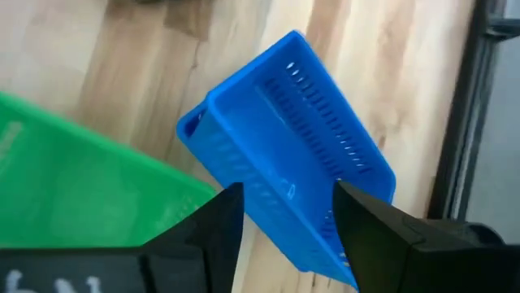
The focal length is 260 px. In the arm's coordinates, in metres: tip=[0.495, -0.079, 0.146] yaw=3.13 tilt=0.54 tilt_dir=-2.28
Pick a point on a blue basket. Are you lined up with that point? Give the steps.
Blue basket: pixel (283, 139)
Going straight down, the gripper lands at: (216, 174)
Gap right in the image ≈ 0.065 m
Gap up in the image ≈ 0.033 m
Image right, in the arm's axes = (cos(yaw), sin(yaw)) = (cos(3.13), sin(3.13)) = (-1.000, 0.012)
Image up, in the arm's axes = (-sin(yaw), cos(yaw)) = (-0.012, -1.000)
Move = gap right × image right + gap up × image up = 0.065 × (-1.000, 0.012) + 0.033 × (-0.012, -1.000) = (-0.065, -0.032) m
Goal = tip + move = (0.495, -0.079) + (-0.065, -0.032) = (0.430, -0.111) m
Length of the move = √((-0.065)² + (-0.032)²) = 0.072 m
Lined up (within 0.02 m)? 0.072 ≥ 0.02, so no
